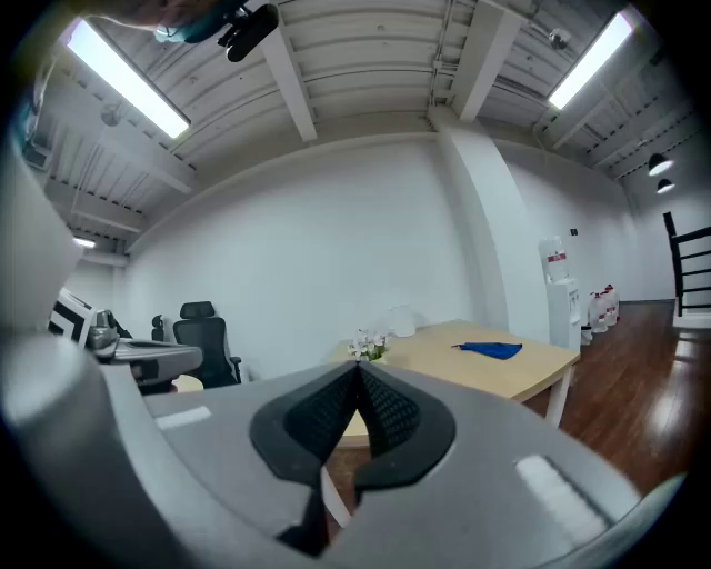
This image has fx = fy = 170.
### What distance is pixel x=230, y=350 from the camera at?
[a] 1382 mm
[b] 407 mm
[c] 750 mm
[a] 1382 mm

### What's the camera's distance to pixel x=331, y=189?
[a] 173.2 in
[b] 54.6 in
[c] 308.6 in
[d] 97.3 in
[b] 54.6 in

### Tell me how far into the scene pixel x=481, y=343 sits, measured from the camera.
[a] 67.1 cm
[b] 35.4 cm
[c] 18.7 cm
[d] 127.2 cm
[a] 67.1 cm

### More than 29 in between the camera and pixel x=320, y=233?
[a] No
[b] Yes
[b] Yes

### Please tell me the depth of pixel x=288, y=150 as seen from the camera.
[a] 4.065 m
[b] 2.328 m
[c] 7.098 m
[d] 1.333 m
[d] 1.333 m

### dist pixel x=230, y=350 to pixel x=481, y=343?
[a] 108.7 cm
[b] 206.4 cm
[b] 206.4 cm

